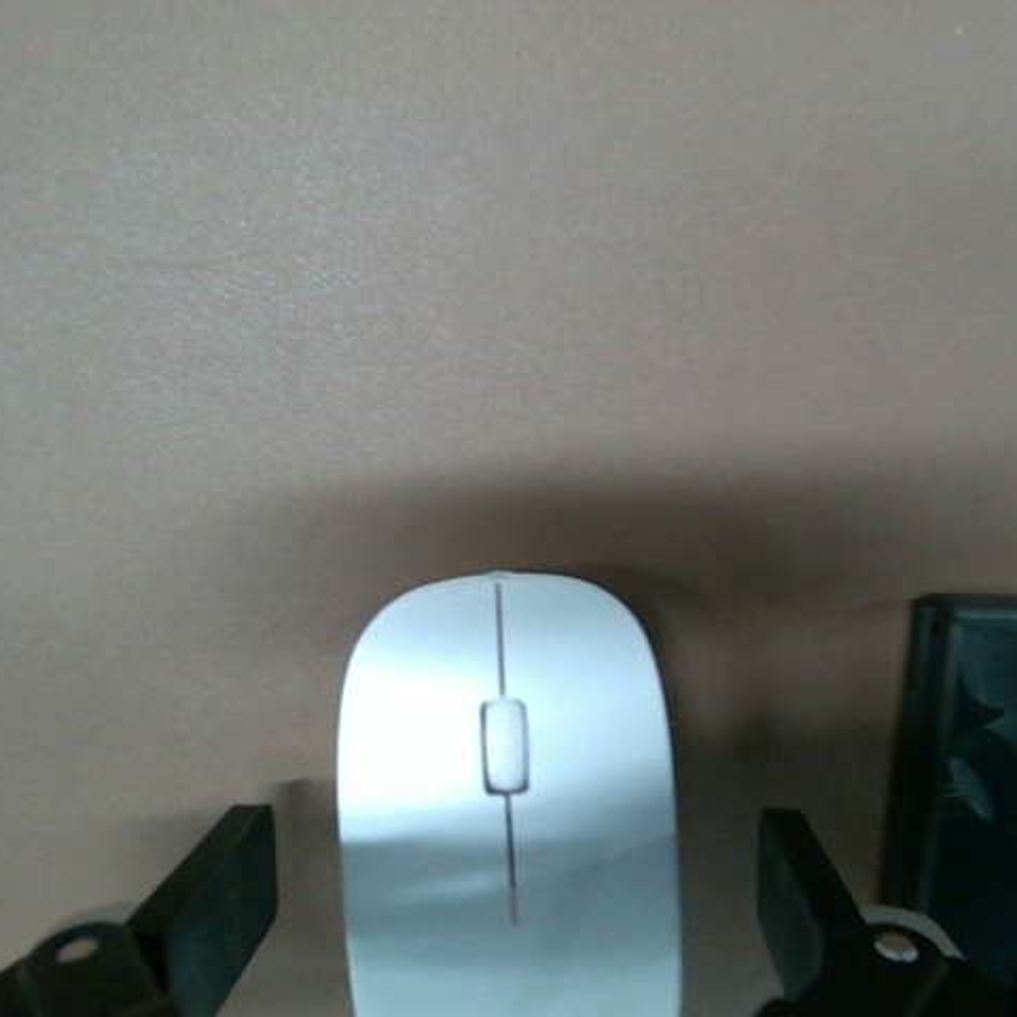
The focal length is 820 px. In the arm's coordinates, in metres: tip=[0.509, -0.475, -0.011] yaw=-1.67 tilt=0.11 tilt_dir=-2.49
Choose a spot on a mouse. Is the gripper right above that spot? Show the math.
Mouse: pixel (505, 787)
Where the gripper would land: (518, 828)
Error right in the picture ≈ -0.001 m
Error up in the picture ≈ 0.022 m
Picture right, in the arm's axes = (cos(yaw), sin(yaw)) = (cos(-1.67), sin(-1.67)) = (-0.099, -0.995)
Picture up, in the arm's axes = (-sin(yaw), cos(yaw)) = (0.995, -0.099)
Move = error right × picture right + error up × picture up = -0.001 × (-0.099, -0.995) + 0.022 × (0.995, -0.099) = (0.022, -0.001) m
Goal = tip + move = (0.509, -0.475) + (0.022, -0.001) = (0.531, -0.476) m
Length of the move = √(0.022² + (-0.001)²) = 0.022 m
Lined up (within 0.02 m)? 0.022 ≥ 0.02, so no
